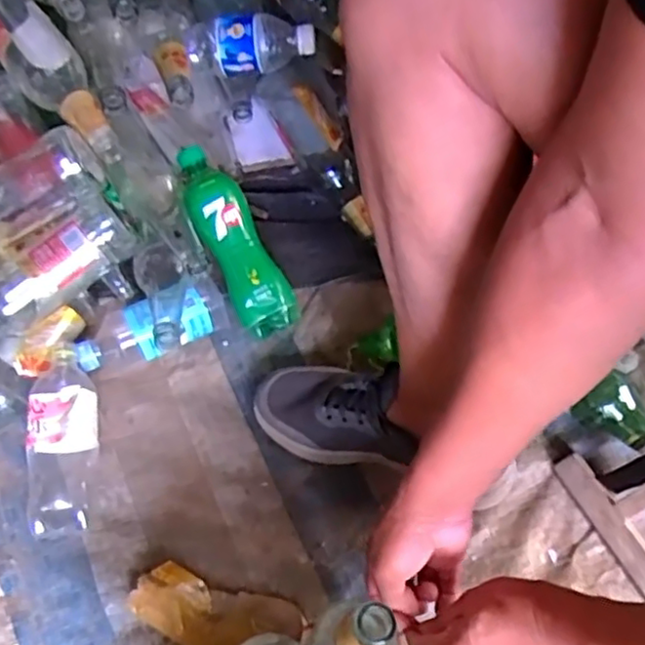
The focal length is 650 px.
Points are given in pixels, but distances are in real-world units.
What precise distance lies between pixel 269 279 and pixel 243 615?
0.35 meters

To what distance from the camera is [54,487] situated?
66.9cm

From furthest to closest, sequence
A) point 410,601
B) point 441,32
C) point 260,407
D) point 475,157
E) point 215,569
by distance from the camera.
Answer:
1. point 260,407
2. point 215,569
3. point 410,601
4. point 475,157
5. point 441,32

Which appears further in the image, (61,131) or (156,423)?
(156,423)

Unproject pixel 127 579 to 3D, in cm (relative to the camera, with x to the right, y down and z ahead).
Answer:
(-19.2, 25.2, 61.3)

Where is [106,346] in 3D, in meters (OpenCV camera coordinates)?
(-0.239, 0.028, 0.714)

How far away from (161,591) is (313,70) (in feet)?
2.09

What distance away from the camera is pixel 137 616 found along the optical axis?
23.00 inches

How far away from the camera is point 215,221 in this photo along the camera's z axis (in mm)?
712

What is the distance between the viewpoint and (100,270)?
68.2cm

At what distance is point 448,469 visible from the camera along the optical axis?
18.51 inches

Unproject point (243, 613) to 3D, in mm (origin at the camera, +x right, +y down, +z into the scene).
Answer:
(-77, 285, 611)

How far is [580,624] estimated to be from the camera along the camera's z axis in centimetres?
41.9

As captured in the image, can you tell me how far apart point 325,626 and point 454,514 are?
5.34 inches

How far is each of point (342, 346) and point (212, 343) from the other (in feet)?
0.50

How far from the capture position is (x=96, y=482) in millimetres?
667

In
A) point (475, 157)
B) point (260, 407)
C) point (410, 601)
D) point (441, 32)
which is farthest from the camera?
point (260, 407)

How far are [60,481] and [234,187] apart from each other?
0.37 metres

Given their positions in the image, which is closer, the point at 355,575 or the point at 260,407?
the point at 355,575

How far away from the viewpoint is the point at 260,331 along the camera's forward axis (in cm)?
72.1

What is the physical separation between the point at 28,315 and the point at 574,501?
0.62m

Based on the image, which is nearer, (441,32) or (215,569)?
(441,32)

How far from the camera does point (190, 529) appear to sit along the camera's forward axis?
0.65 meters
